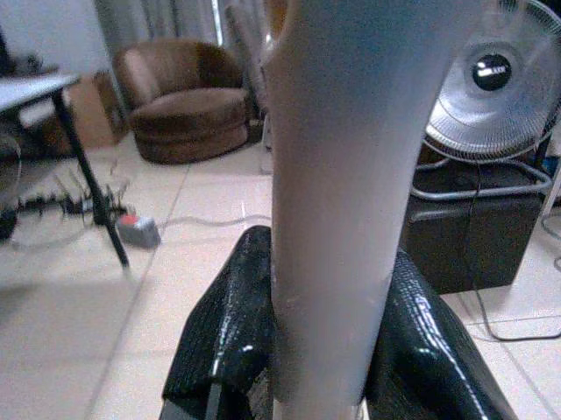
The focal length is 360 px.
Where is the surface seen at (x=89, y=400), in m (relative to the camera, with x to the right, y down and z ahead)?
(-0.456, 0.444, 0.838)

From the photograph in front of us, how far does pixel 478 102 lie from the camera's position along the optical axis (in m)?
0.908

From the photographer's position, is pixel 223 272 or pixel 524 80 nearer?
pixel 223 272

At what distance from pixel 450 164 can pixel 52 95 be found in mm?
1113

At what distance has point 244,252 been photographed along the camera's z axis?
70mm

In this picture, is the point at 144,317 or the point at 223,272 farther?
the point at 144,317

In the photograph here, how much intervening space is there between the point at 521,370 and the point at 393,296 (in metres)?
1.009

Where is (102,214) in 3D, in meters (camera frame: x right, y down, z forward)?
(-0.562, 0.010, 1.109)

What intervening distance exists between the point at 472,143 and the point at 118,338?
108.0cm

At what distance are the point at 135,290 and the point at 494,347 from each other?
3.344 feet

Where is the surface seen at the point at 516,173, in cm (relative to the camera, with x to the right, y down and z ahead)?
(67.5, -11.1, 103.5)

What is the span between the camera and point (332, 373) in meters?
0.065

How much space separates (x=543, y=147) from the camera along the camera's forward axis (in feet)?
4.067

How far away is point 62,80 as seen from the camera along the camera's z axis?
0.929 meters

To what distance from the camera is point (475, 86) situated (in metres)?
0.898

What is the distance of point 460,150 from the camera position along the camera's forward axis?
94.8 cm

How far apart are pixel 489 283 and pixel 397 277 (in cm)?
114.8

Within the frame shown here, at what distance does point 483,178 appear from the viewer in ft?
3.335

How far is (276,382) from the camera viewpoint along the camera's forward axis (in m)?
0.072

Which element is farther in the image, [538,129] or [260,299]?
[538,129]

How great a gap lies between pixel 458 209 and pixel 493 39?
43.0cm
